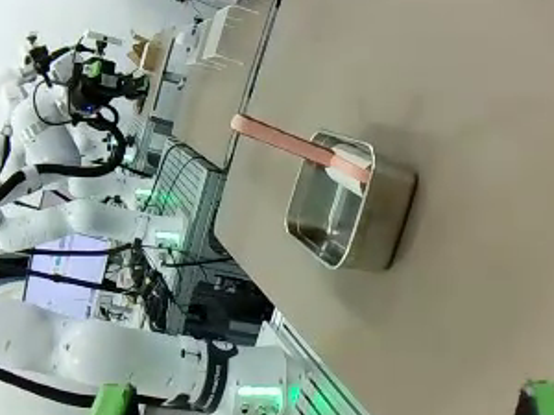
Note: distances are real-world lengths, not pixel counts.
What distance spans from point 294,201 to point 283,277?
151 millimetres

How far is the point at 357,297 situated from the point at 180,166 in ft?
6.83

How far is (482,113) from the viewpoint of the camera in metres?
0.56

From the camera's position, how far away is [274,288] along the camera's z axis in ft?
3.03

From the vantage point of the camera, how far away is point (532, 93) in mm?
507

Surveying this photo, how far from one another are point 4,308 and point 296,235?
20.85 inches

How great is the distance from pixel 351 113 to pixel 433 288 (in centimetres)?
31.3

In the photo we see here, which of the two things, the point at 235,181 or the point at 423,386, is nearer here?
the point at 423,386

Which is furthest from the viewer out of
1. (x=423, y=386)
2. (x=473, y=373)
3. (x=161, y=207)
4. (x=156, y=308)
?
(x=161, y=207)

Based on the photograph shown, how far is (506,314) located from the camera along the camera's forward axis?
47.6cm

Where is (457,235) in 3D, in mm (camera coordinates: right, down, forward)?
(154, 24, 560)

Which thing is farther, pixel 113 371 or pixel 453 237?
pixel 113 371

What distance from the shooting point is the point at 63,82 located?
1226 mm

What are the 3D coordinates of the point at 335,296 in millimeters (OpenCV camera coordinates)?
(65, 99, 745)

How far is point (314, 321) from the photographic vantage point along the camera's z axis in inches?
30.57

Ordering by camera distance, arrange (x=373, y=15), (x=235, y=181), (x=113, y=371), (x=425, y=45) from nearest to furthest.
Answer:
(x=425, y=45) → (x=373, y=15) → (x=113, y=371) → (x=235, y=181)

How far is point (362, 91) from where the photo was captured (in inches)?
31.69

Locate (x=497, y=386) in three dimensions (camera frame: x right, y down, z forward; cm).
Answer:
(16.2, 13.3, 46.5)

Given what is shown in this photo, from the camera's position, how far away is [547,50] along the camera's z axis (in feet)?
1.65

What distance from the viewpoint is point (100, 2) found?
4.57 metres

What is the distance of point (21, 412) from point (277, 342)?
3686mm

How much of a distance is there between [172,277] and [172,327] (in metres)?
0.17
